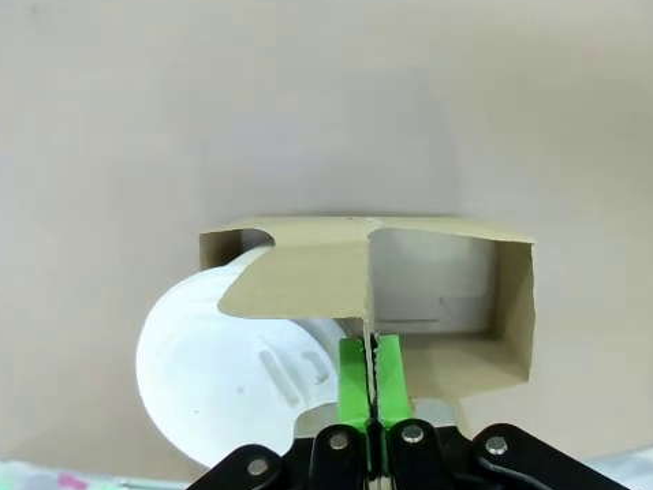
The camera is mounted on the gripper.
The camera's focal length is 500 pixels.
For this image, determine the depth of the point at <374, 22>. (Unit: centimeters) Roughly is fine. 37 centimeters
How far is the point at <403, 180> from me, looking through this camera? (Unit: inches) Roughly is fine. 15 inches
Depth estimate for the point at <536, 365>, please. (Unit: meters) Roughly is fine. 0.41 meters
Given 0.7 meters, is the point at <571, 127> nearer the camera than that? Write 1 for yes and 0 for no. 1
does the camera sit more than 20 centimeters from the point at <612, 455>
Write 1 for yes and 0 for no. 1
